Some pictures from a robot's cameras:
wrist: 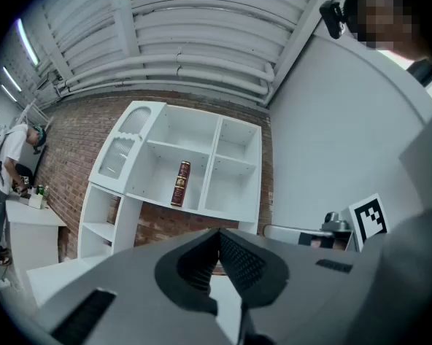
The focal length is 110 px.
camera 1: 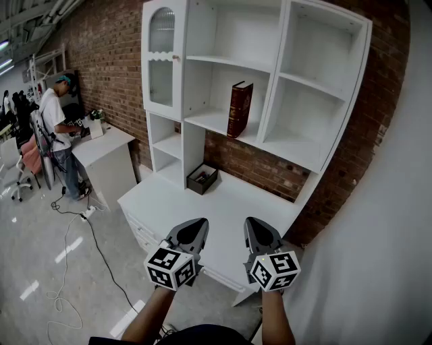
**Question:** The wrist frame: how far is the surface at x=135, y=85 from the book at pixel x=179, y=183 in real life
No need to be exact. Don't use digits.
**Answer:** one hundred seventy centimetres

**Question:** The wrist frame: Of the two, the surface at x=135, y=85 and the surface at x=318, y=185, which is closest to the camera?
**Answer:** the surface at x=318, y=185

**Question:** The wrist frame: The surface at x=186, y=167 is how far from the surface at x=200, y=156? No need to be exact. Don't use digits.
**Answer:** fourteen centimetres

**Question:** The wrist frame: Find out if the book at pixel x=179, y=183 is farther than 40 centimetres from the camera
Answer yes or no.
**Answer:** yes

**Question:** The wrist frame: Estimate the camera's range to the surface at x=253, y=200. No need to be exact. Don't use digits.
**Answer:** fifty-nine centimetres

